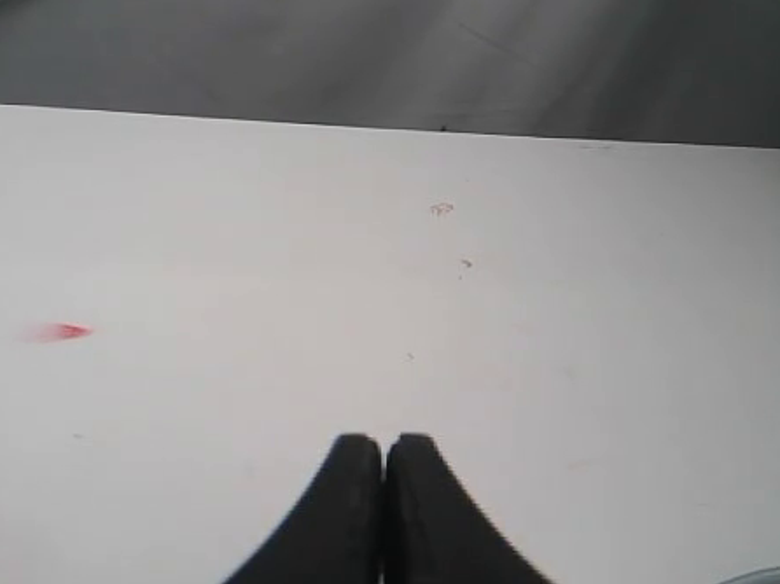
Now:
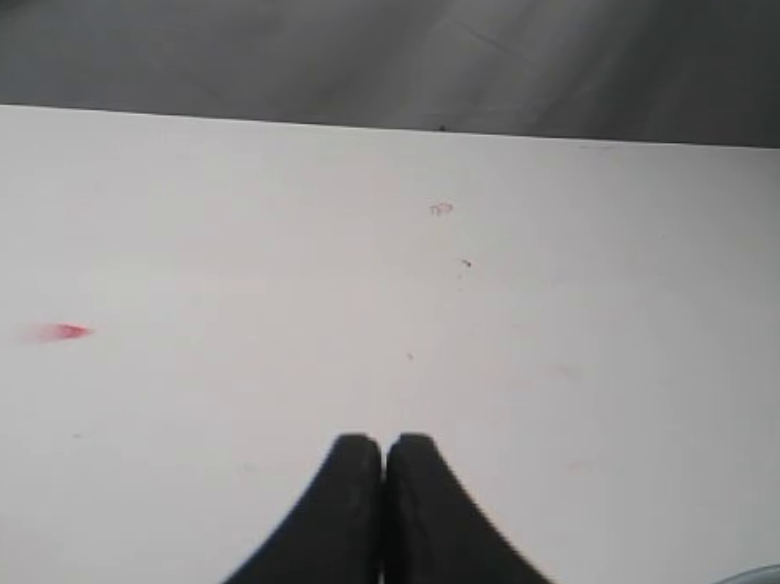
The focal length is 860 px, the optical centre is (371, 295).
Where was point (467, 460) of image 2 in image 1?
[468, 461]
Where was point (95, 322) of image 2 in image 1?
[95, 322]
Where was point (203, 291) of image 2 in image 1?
[204, 291]
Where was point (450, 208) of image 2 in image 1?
[450, 209]
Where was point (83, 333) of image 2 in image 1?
[82, 332]
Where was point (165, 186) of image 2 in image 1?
[165, 186]
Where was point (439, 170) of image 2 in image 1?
[440, 170]
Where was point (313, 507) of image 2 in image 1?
on the gripper
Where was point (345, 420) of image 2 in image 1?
[344, 421]
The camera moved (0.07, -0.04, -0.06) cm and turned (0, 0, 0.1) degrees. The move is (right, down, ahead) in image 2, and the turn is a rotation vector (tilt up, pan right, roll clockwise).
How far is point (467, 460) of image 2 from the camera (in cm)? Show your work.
Same point in image 1: (468, 461)
Lens distortion: small
Without the rotation = (468, 461) rotated by (0, 0, -0.1) degrees = (468, 461)
Parallax in x = 468 - 467 = 1 px, too small to triangulate
Depth ≈ 37.9 cm
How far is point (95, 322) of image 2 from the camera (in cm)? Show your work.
Same point in image 1: (95, 322)
Lens distortion: small
Without the rotation = (95, 322) rotated by (0, 0, -0.1) degrees = (95, 322)
Parallax in x = 95 - 95 = 0 px, too small to triangulate
Depth ≈ 44.7 cm
